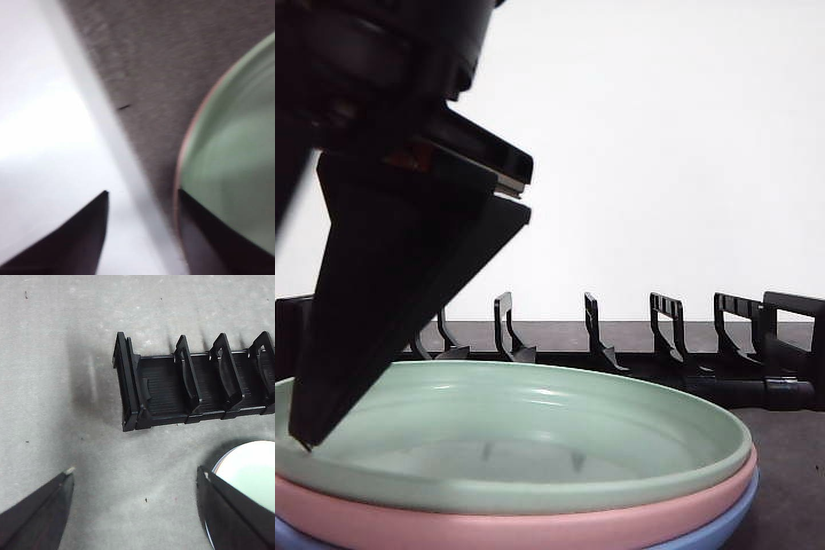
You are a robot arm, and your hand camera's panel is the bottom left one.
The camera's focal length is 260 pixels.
Query: Tell me the distance from the viewpoint to the green plate near column 270, row 475. (in centimetres) Digits only.
Result: 40.5
Query: Tell me the distance from the viewpoint to the point at column 63, row 340. (in centimetres) Digits only.
Result: 42.5
Query: Tell me the distance from the viewpoint to the point at column 135, row 478. (in centimetres) Digits only.
Result: 36.9
Query: Tell me the distance from the viewpoint to the grey table near column 16, row 390. (in centimetres) Digits only.
Result: 38.3
Query: Tell me the distance from the viewpoint to the point at column 51, row 458. (in centimetres) Digits only.
Result: 36.0
Query: Tell me the distance from the viewpoint to the point at column 274, row 285. (in centimetres) Digits only.
Result: 55.4
Query: Tell me how far it is between the point at column 63, row 340 and the point at column 135, row 478. (in centimetres) Digits only.
Result: 24.9
Query: how far away is the point at column 0, row 461 from the camera in this shot
(in centimetres) Digits only.
Result: 34.7
